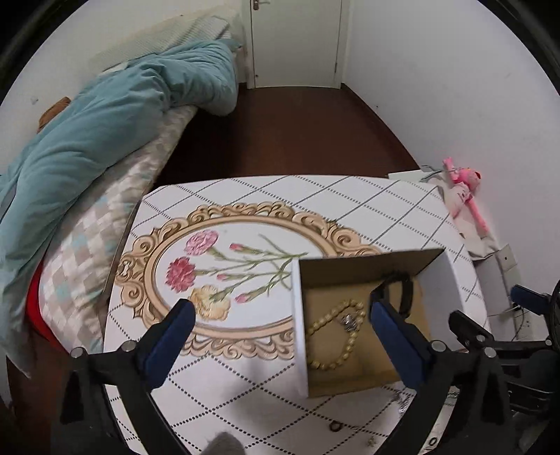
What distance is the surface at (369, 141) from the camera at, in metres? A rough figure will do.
1.20 metres.
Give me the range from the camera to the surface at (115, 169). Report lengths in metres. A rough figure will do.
0.34 metres.
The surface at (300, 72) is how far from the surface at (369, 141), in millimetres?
1124 millimetres.
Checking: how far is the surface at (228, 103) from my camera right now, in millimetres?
855 millimetres.
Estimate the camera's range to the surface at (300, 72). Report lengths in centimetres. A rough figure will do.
161 centimetres.
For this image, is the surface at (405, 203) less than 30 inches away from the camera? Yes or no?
Yes.
